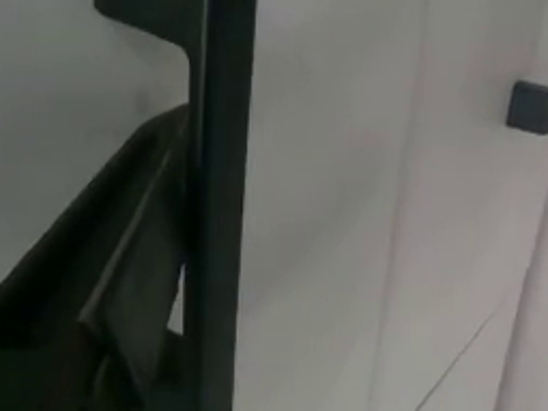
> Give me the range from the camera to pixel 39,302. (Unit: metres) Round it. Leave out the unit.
0.09
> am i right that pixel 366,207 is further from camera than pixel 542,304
No.
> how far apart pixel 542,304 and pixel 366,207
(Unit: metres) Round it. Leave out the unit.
0.40
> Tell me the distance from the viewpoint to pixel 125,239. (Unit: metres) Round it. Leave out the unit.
0.10
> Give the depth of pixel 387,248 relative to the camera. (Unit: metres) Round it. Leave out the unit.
0.26
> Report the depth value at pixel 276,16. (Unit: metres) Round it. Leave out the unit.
0.17
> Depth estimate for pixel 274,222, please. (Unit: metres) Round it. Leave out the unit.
0.19
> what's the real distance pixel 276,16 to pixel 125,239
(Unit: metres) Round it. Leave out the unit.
0.09
